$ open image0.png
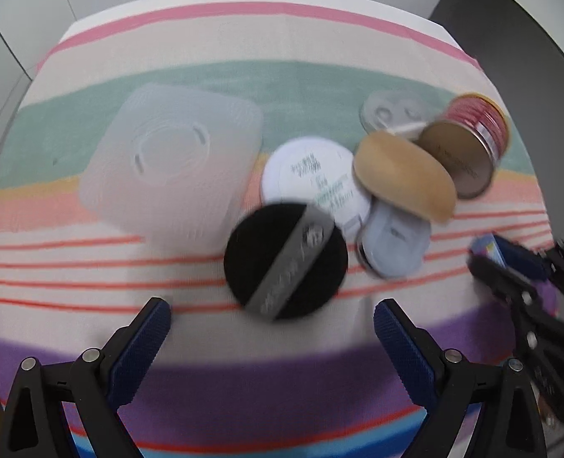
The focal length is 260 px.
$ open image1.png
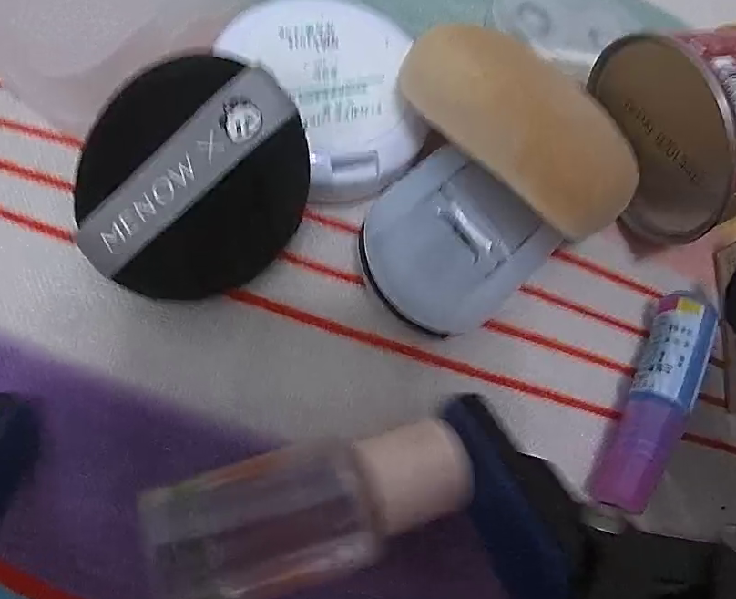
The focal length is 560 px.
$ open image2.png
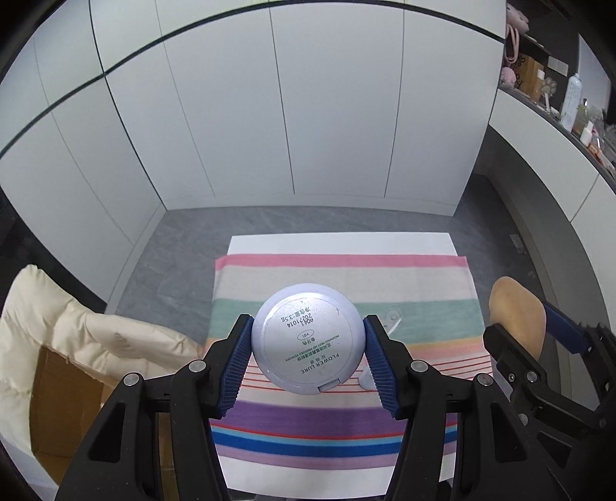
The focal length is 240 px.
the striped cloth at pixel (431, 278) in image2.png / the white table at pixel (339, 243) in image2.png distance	21.7 centimetres
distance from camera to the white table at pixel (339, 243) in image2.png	52.3 centimetres
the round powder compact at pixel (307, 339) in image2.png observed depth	10.7 centimetres
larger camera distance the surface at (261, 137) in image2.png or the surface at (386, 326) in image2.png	the surface at (261, 137) in image2.png
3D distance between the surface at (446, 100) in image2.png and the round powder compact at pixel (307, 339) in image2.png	104.5 centimetres
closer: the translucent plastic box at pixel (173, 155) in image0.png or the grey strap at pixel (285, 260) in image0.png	the grey strap
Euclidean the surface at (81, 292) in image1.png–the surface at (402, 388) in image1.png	7.5 centimetres
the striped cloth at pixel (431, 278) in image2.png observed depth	45.3 centimetres
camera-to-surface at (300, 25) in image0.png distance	18.1 centimetres
